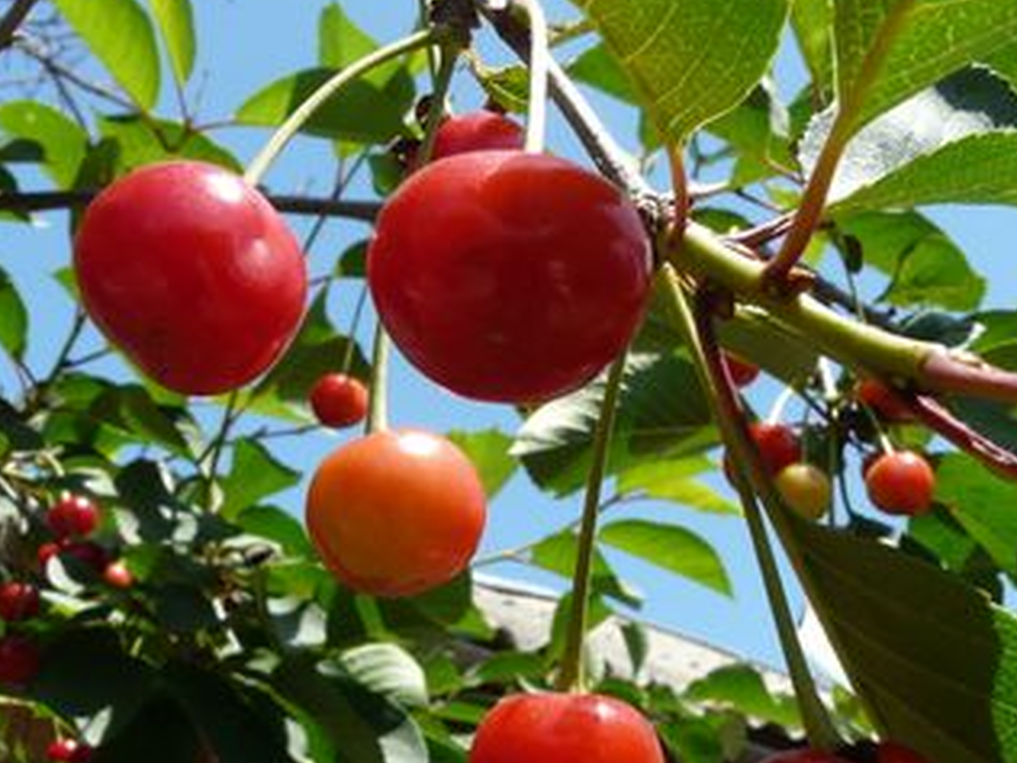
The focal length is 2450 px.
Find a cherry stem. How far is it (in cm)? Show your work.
Position in the image: (751, 507)
Opposite edges: (667, 268), (828, 745)
Span in pixels = √((828 − 667)² + (745 − 268)²) = 503 px
Physical span ≈ 3.8 cm
Depth = focal length × physical span / span in pixels = 2450 × 3.8 / 503 = 18.5 cm
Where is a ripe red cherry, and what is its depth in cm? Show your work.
Position in the image: (510, 275)
Opposite edges: (368, 259), (648, 291)
Span in pixels = √((648 − 368)² + (291 − 259)²) = 282 px
Physical span ≈ 1.9 cm
Depth = focal length × physical span / span in pixels = 2450 × 1.9 / 282 = 16.5 cm
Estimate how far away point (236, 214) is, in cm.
18.0
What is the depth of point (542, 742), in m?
0.200
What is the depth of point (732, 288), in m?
0.180
